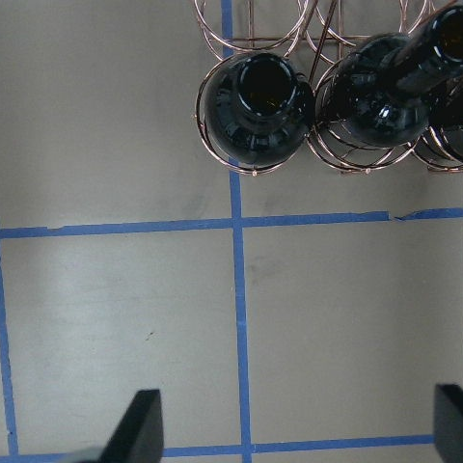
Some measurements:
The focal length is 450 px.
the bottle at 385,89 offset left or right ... Right 0.06 m.
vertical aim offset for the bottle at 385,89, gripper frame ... Up 0.13 m.
